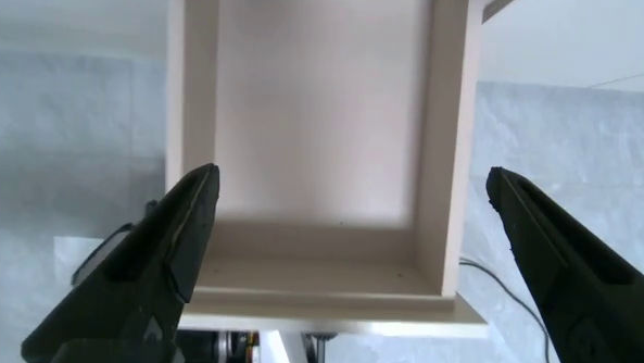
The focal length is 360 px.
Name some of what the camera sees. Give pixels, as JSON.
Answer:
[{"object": "drawer floor", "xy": [320, 110]}]

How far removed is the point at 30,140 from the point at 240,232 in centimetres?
73.3

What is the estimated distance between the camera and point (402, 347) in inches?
36.99

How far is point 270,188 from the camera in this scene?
21.67 inches

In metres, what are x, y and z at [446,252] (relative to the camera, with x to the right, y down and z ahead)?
(0.150, 0.086, 0.423)

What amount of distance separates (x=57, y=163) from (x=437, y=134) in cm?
94.0

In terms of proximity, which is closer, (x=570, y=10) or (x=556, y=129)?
(x=570, y=10)

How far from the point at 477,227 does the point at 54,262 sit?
112.7cm

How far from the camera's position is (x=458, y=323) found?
0.393 meters

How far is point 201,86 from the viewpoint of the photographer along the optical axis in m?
0.479

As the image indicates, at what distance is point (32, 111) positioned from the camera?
2.967 ft

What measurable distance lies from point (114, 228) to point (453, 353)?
96.2 cm

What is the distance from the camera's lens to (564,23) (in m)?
0.438

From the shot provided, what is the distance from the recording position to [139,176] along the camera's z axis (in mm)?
913

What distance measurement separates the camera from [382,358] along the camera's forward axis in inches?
37.03

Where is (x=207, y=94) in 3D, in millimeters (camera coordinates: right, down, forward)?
(-160, -123, 505)

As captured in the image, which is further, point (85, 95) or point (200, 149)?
point (85, 95)
